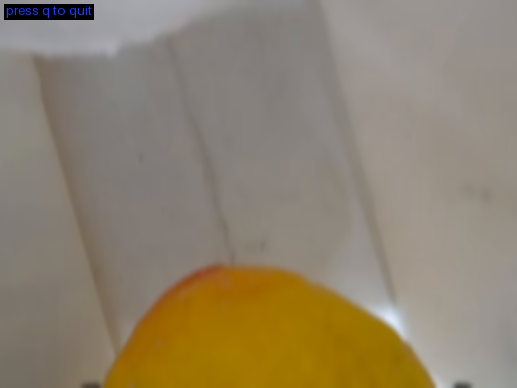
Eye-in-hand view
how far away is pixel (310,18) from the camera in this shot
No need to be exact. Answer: 14 centimetres
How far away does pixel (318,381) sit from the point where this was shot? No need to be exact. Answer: 7 centimetres
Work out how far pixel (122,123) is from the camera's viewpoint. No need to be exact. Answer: 14 centimetres
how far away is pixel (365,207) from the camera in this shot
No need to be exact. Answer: 15 centimetres
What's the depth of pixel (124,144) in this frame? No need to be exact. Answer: 14 centimetres
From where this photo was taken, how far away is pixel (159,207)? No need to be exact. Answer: 15 centimetres
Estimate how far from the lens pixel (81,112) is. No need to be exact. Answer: 14 centimetres
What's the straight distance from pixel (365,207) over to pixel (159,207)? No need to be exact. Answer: 6 centimetres
